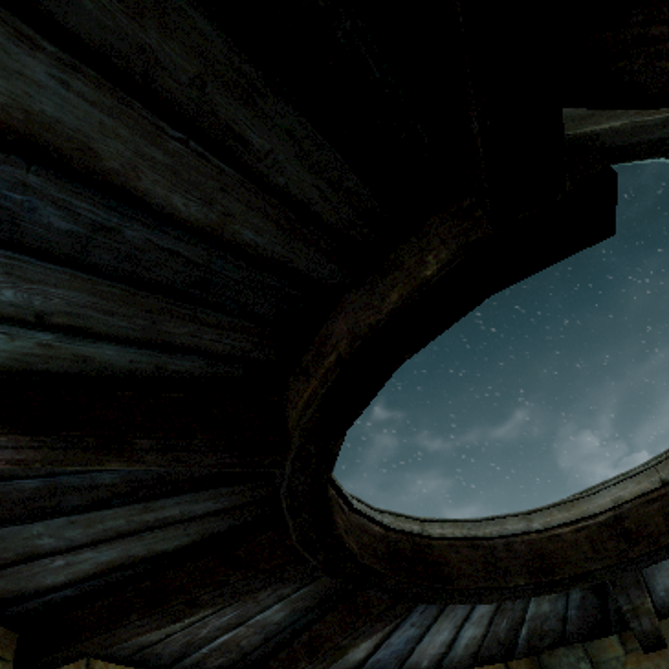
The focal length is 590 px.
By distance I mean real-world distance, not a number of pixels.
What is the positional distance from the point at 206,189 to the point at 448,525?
3604mm

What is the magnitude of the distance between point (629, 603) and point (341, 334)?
4280 millimetres

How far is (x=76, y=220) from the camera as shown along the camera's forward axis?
2.21m

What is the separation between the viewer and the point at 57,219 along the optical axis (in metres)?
2.19

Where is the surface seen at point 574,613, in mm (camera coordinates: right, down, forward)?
(2422, 2848, 5797)

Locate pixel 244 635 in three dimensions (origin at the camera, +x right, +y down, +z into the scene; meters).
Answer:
(-0.81, 2.69, 4.88)

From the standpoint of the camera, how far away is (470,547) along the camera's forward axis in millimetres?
4593

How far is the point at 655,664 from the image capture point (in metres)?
6.14

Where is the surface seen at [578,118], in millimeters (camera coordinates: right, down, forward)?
(844, -736, 2250)

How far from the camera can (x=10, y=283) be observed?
2.31 m

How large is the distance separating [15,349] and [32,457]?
50cm

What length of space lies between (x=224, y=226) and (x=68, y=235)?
1.94ft

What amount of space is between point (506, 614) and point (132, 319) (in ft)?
15.9

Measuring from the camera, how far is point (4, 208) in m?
2.13

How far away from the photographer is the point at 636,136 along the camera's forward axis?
81.4 inches

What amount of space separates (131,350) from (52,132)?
980 millimetres

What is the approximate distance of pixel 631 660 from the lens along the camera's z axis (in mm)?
6240

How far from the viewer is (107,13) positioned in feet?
6.04
